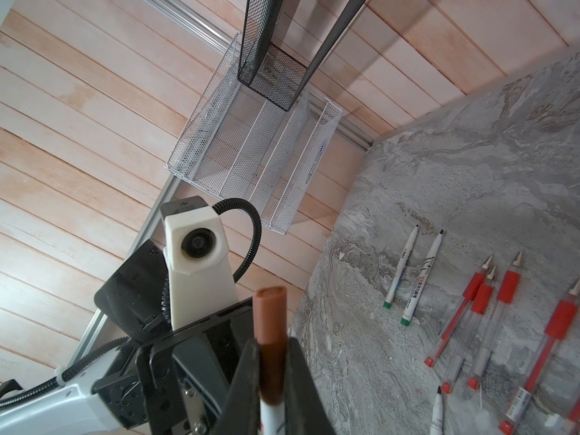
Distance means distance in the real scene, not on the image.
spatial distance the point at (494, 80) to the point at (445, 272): 13 in
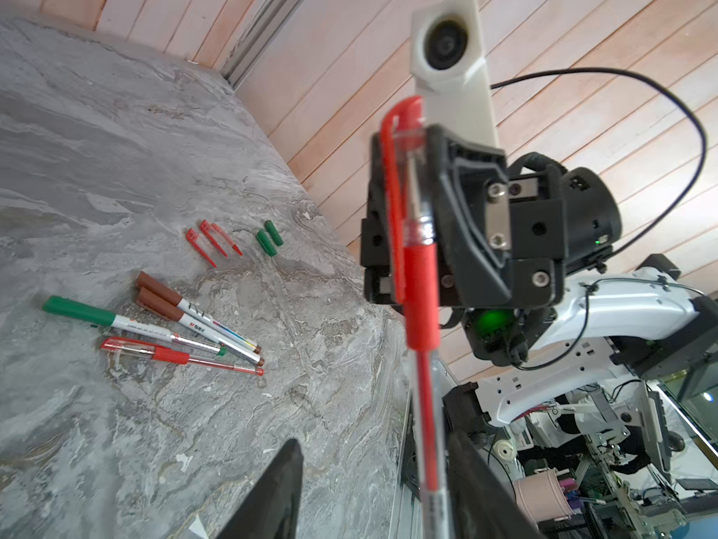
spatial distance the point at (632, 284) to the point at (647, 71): 20 in
